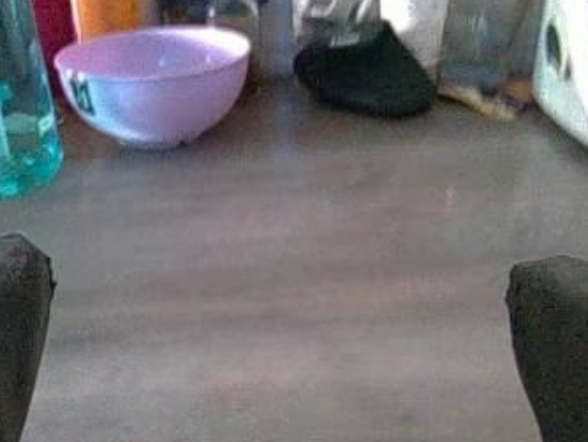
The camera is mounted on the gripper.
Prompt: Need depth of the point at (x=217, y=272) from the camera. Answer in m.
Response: The camera is 0.349 m from the point at (x=217, y=272).

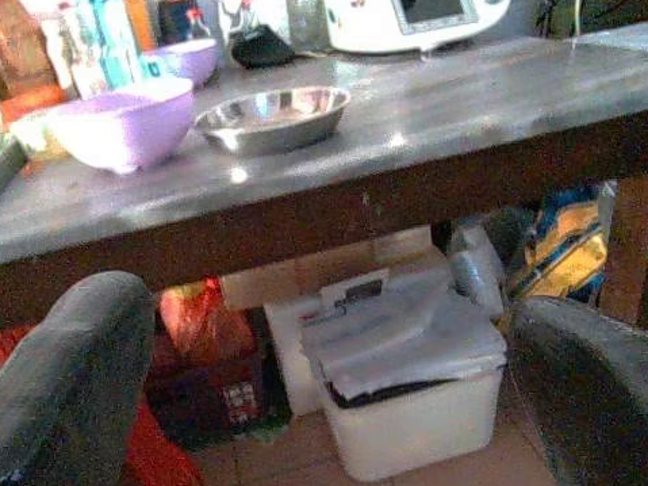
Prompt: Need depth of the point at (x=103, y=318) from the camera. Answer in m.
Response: The camera is 0.078 m from the point at (x=103, y=318).

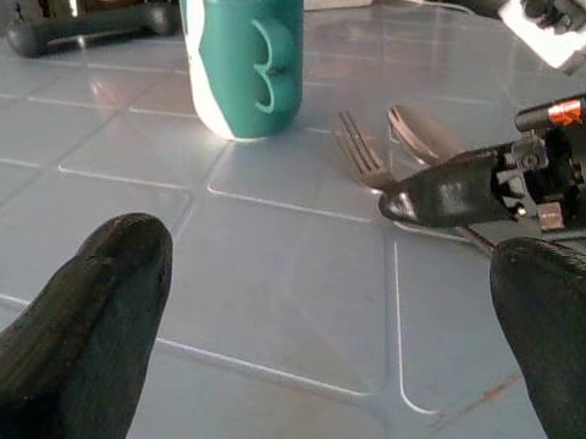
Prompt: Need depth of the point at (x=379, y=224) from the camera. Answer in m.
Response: The camera is 0.254 m from the point at (x=379, y=224).

